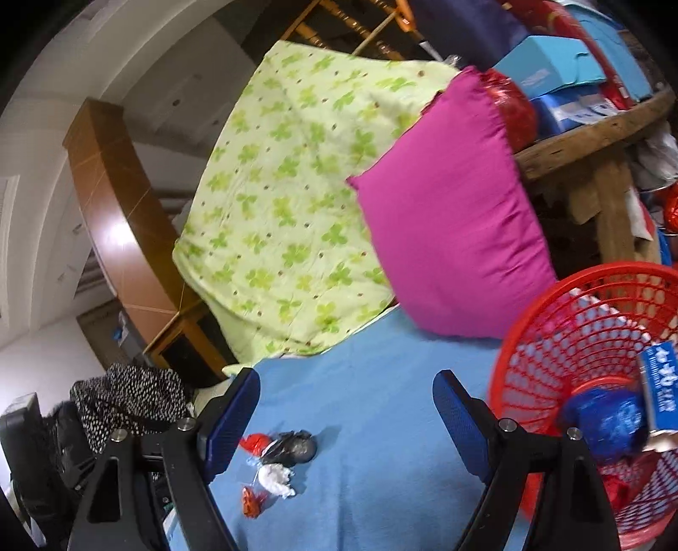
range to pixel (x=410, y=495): 0.240 metres
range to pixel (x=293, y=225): 1.090 metres
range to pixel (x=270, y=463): 0.378 metres
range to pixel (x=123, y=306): 1.091 metres
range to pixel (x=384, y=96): 0.510 metres
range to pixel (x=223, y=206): 1.118 metres
